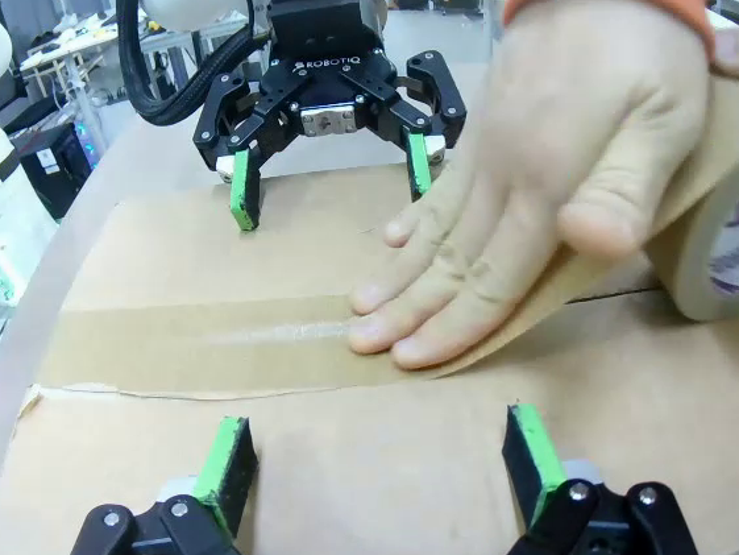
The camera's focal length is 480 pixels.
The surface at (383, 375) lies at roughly 180 mm from the camera.
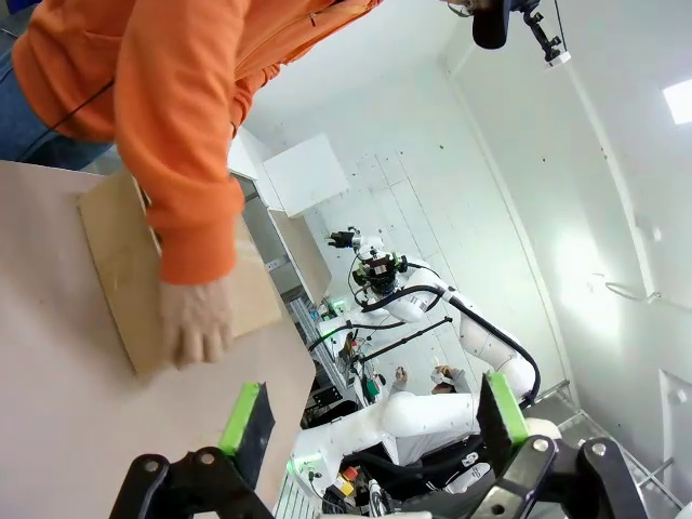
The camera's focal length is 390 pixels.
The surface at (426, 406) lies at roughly 977 mm from the camera.
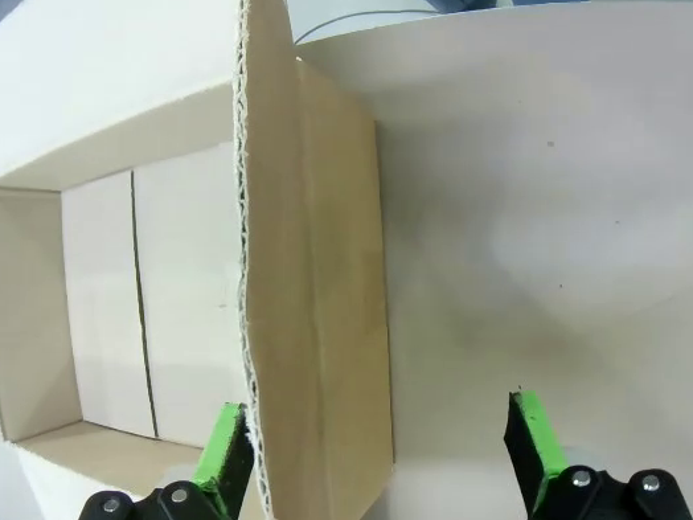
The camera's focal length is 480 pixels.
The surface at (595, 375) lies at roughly 255 mm from the camera.
